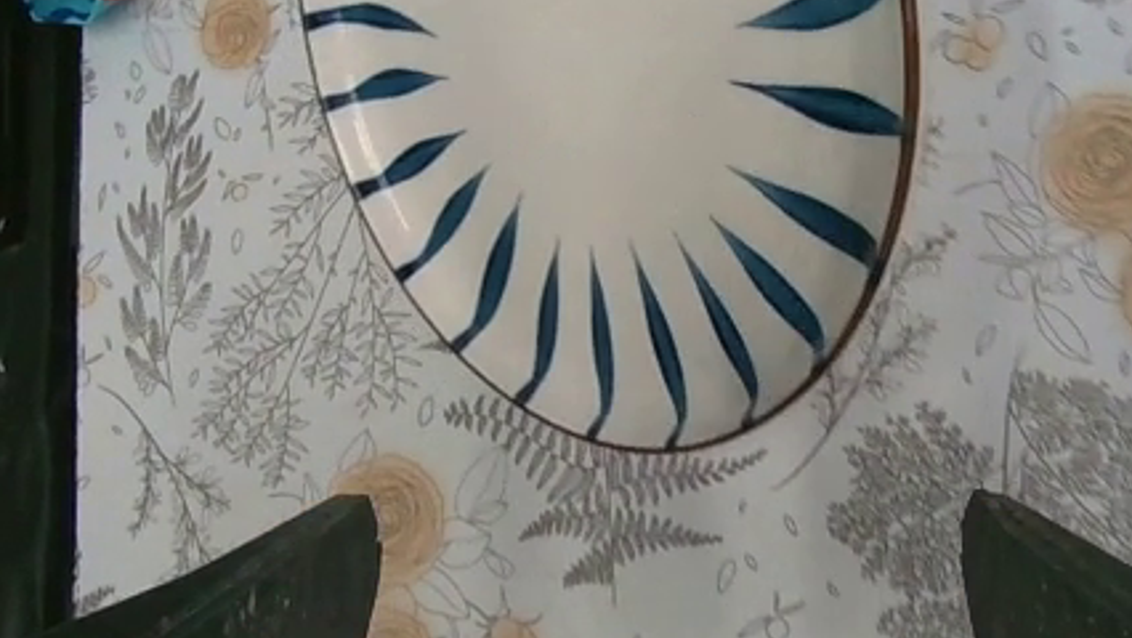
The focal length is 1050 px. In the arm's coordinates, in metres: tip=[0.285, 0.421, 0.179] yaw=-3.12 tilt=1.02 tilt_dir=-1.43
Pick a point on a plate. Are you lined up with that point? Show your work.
Plate: at (601, 54)
Where the gripper would land if lowered vertically: (779, 523)
Error right in the image ≈ -0.036 m
Error up in the image ≈ 0.112 m
Image right, in the arm's axes = (cos(yaw), sin(yaw)) = (cos(-3.12), sin(-3.12)) = (-1.000, -0.022)
Image up, in the arm's axes = (-sin(yaw), cos(yaw)) = (0.022, -1.000)
Move = error right * image right + error up * image up = -0.036 * (-1.000, -0.022) + 0.112 * (0.022, -1.000) = (0.038, -0.111) m
New position = tip + move = (0.285, 0.421) + (0.038, -0.111) = (0.323, 0.310) m
Length of the move = sqrt(0.038^2 + (-0.111)^2) = 0.117 m
Lined up (within 0.02 m)? 0.117 >= 0.02, so no
